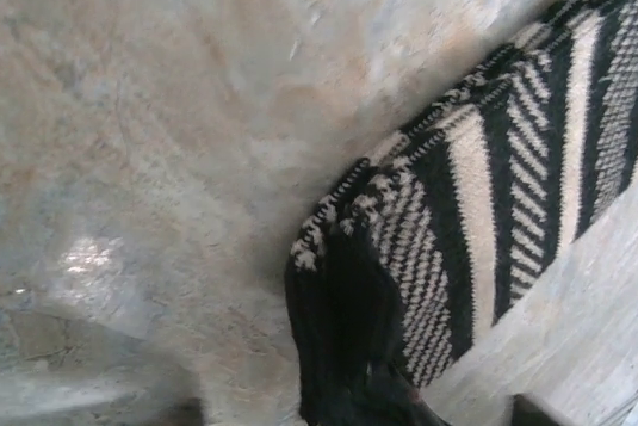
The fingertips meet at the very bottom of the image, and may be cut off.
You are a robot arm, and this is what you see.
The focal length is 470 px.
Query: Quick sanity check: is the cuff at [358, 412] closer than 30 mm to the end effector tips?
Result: Yes
